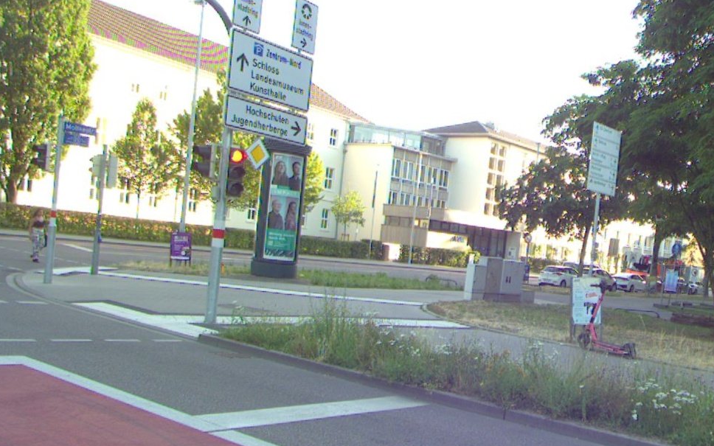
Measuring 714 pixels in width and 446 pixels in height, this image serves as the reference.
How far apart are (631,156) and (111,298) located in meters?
12.8

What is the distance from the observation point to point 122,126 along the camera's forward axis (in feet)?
196

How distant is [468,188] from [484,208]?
113 inches

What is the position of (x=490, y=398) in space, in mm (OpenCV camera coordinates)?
(1527, 1928, 8082)

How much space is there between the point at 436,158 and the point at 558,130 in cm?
3798

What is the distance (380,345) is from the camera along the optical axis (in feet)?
31.8

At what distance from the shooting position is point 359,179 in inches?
3027

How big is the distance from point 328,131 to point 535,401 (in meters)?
69.7

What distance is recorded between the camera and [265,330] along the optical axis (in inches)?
443

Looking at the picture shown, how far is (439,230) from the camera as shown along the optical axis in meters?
65.5

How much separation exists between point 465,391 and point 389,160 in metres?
66.4

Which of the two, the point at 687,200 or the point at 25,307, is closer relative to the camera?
the point at 25,307

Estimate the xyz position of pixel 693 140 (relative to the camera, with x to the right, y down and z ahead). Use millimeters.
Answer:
(8191, -1987, 16841)

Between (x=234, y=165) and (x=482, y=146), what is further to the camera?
(x=482, y=146)

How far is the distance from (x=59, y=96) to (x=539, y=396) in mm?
38589

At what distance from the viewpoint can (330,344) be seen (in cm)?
1006

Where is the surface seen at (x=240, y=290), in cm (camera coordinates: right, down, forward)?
(-301, 175, 2027)

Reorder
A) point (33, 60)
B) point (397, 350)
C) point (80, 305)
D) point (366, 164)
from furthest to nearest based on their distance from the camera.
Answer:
point (366, 164) → point (33, 60) → point (80, 305) → point (397, 350)

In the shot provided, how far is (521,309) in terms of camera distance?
2034 cm

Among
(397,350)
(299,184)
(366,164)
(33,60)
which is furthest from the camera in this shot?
(366,164)

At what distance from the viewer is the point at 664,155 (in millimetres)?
18835

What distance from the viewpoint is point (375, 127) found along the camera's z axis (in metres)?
79.0

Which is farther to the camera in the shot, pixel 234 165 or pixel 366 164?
pixel 366 164
